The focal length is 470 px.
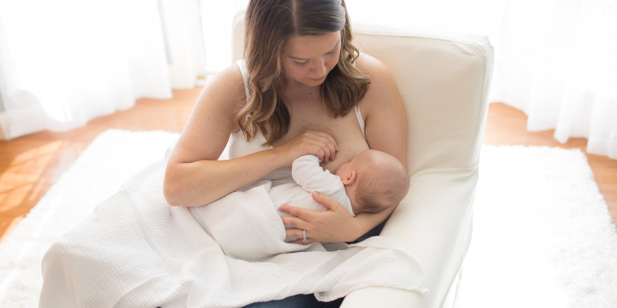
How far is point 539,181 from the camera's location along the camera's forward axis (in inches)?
102

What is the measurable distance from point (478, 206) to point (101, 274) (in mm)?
1865

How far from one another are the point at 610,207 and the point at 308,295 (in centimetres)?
184

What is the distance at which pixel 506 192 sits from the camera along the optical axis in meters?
2.52

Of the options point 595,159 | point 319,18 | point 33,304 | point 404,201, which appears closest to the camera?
point 319,18

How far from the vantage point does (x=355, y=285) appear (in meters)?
1.16

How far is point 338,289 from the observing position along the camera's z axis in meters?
1.20

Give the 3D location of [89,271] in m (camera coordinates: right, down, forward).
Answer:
(-0.56, 0.30, 1.21)

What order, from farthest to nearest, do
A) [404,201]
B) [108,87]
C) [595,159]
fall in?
[108,87], [595,159], [404,201]

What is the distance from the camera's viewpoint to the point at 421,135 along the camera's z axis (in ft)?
4.97

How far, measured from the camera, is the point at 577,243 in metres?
2.14

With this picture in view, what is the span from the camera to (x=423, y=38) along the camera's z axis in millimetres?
1494

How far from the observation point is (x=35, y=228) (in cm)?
237

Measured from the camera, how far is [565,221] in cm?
228

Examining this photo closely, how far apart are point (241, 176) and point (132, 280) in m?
0.41

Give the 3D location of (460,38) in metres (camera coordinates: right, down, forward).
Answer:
(0.47, -0.35, 1.45)

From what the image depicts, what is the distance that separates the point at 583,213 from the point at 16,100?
3.48 meters

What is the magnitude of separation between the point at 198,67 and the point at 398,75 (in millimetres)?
2770

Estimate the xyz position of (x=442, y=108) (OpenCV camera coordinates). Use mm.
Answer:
(413, -142, 1462)

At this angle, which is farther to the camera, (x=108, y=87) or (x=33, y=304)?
(x=108, y=87)

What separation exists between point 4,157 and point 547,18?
3.47 m

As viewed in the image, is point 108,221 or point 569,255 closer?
point 108,221

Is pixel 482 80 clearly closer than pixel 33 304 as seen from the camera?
Yes
